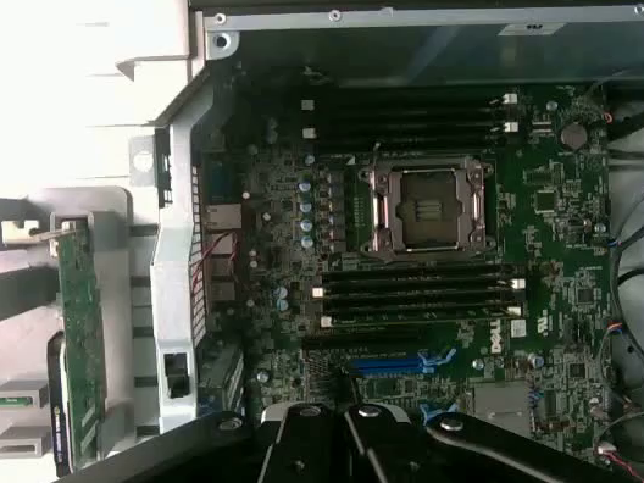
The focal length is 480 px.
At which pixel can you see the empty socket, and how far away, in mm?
(431,209), 361 mm

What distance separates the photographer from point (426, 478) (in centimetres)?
8.0

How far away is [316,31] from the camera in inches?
8.45

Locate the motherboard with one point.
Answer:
(554,211)

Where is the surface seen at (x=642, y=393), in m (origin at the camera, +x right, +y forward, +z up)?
(0.251, 0.383, -0.119)

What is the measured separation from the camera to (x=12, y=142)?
0.360m

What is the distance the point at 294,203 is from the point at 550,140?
0.201 metres

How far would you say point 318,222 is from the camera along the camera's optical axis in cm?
35.8

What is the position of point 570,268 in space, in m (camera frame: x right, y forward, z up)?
(0.191, 0.374, -0.021)

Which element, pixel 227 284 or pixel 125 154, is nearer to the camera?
pixel 227 284

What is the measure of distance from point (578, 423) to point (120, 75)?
0.448 meters

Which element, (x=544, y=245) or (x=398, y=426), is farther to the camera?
(x=544, y=245)

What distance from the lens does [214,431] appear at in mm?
97

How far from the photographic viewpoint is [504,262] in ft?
1.210

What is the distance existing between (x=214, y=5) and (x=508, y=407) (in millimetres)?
342

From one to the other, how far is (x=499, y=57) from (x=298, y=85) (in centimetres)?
13.2

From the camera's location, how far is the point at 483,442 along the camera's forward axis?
94mm

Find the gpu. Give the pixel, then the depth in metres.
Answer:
(81,320), 0.310 metres

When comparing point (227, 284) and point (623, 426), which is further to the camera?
point (623, 426)

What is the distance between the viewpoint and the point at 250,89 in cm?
32.7
